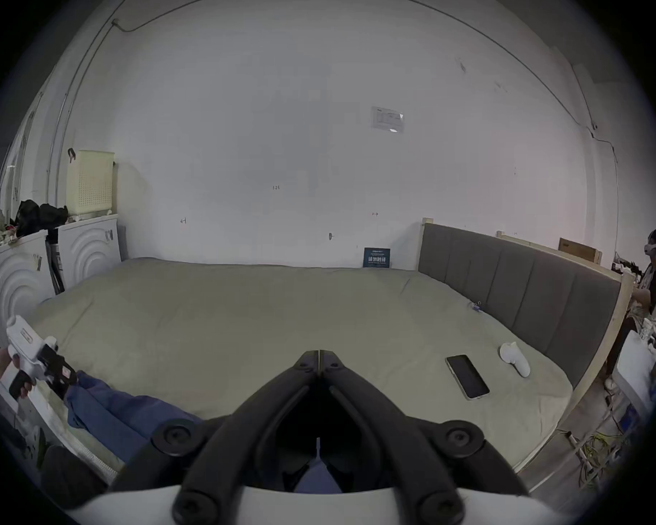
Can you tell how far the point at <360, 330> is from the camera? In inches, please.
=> 23.0 inches
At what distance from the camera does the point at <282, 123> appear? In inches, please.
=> 40.5 inches
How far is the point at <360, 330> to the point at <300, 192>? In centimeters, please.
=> 87.5 centimeters
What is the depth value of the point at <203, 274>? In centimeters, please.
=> 92.9 centimeters
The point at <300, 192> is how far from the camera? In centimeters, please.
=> 115.1 centimeters
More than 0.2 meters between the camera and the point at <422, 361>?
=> yes
